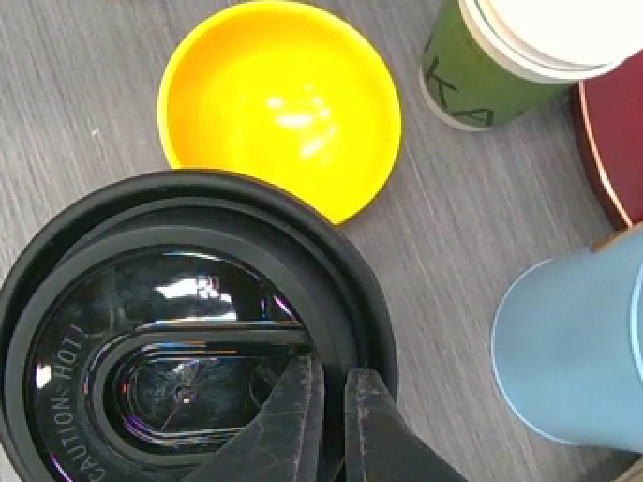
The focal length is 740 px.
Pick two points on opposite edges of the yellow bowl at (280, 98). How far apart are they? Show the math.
True span ≈ 10.9 cm
Opposite edges: (171, 62), (399, 139)
Span in the image = √((399 − 171)² + (139 − 62)²) = 241 px
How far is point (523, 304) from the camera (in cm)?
37.6
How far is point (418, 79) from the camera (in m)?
0.41
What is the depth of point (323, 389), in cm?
13.6
